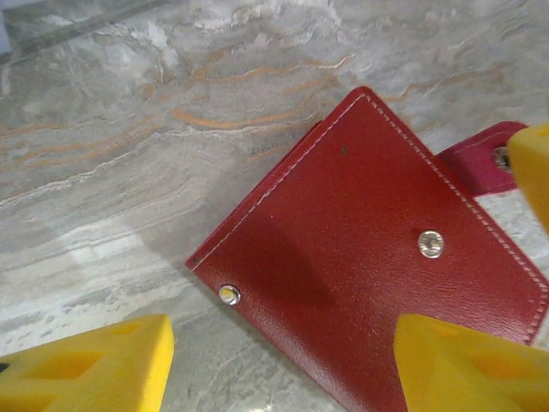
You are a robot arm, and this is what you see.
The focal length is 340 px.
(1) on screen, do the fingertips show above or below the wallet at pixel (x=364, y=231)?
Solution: In the frame, the fingertips are below the wallet at pixel (x=364, y=231).
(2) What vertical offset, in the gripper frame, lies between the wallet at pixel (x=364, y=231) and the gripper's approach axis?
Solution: 0.021 m up in the wrist view.
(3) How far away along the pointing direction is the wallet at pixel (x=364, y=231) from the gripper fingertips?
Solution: Around 0.021 m forward.
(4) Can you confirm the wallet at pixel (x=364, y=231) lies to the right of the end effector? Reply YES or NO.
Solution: YES.
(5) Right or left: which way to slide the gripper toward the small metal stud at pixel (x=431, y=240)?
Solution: Should be right.
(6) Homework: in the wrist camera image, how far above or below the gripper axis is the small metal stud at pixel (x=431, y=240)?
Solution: Target offset 0.016 m up.
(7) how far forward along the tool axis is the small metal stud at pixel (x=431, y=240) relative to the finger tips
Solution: I'd say 0.022 m.
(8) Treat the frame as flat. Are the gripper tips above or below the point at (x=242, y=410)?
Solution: The gripper tips appear above the point at (x=242, y=410) in the frame.
